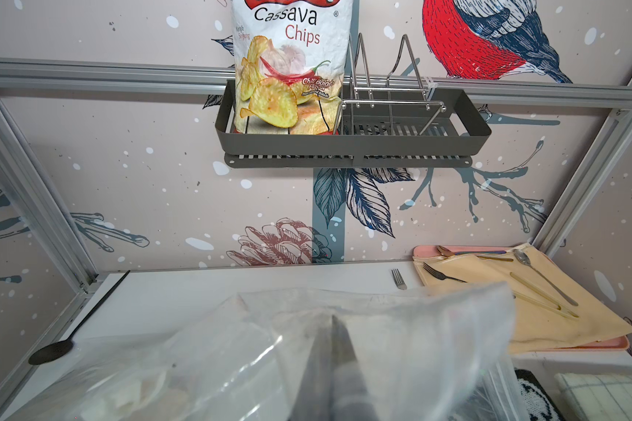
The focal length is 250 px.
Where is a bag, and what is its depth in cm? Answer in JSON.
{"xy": [290, 17], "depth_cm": 28.9}
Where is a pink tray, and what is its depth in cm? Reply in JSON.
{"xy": [424, 251], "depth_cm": 68.3}
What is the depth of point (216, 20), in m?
0.40
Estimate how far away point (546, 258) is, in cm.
67.0
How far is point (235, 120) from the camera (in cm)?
36.0
